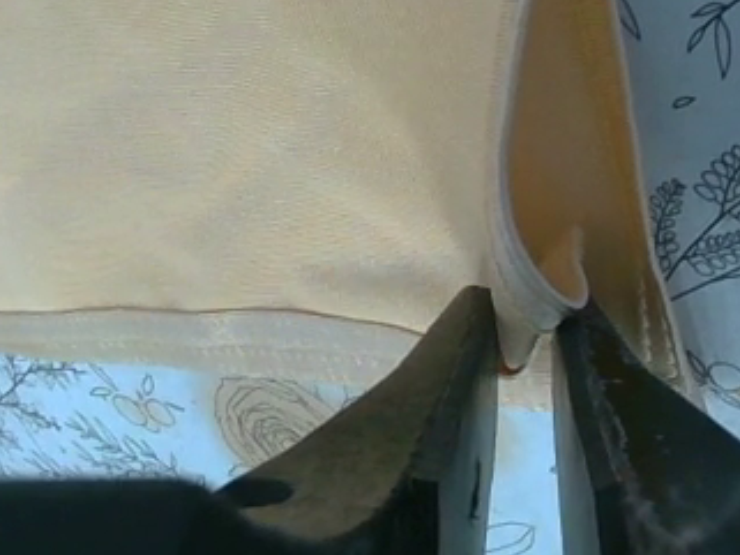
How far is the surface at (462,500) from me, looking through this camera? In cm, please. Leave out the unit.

10

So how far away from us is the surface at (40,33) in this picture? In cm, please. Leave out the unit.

18

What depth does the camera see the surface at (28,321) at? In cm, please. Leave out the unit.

25

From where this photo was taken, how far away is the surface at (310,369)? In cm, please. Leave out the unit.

20

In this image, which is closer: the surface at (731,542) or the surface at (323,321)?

surface at (731,542)

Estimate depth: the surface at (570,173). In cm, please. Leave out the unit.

13

